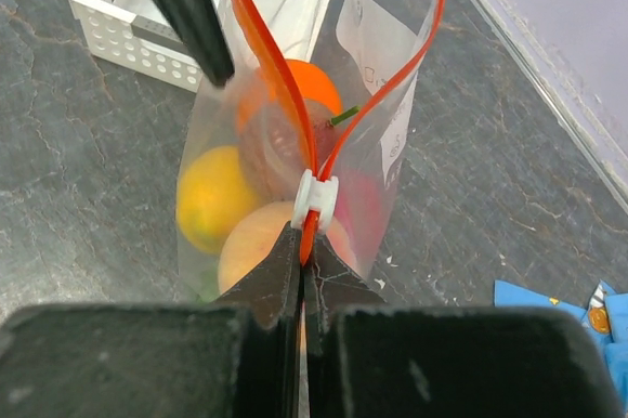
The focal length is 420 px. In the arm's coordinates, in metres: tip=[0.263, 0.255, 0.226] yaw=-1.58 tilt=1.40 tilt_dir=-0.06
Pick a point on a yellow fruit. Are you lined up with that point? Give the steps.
Yellow fruit: at (216, 198)
Where the gripper would land if it went straight down: (227, 325)
Gap right in the picture ≈ -0.025 m
Gap up in the picture ≈ 0.053 m
Picture right, in the arm's axes = (cos(yaw), sin(yaw)) = (cos(-1.58), sin(-1.58)) = (-0.009, -1.000)
Picture up, in the arm's axes = (-sin(yaw), cos(yaw)) = (1.000, -0.009)
Move = gap right × picture right + gap up × picture up = -0.025 × (-0.009, -1.000) + 0.053 × (1.000, -0.009) = (0.053, 0.025) m
Goal = tip + move = (0.263, 0.255) + (0.053, 0.025) = (0.316, 0.280) m
Length of the move = √(0.053² + 0.025²) = 0.059 m
Lined up (within 0.02 m)? 0.059 ≥ 0.02, so no
